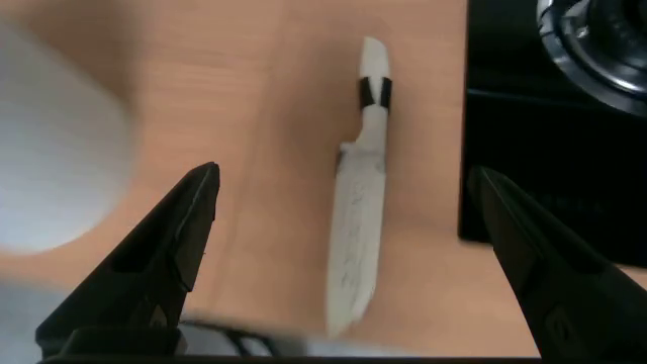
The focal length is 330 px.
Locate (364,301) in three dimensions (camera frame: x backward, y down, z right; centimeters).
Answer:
(-26.4, 9.5, 3.5)

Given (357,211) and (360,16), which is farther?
(360,16)

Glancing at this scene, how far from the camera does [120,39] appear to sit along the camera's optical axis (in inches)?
14.95

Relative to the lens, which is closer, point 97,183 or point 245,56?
point 97,183

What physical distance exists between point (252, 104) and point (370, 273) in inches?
8.07

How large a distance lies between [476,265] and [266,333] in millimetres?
186

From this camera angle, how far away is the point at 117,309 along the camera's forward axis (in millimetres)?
68

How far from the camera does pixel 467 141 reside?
31.8 cm

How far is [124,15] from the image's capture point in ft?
1.287

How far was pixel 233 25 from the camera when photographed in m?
0.381

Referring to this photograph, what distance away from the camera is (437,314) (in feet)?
0.884

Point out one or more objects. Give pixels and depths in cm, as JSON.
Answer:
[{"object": "knife", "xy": [359, 216], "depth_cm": 28.4}]

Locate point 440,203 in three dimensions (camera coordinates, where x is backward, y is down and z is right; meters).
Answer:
(-0.299, 0.019, 0.108)

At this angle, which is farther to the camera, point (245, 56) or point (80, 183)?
point (245, 56)

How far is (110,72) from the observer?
36.4 cm

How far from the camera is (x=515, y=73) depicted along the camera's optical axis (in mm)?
341

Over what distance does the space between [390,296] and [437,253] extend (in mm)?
55

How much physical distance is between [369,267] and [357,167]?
8.8 centimetres
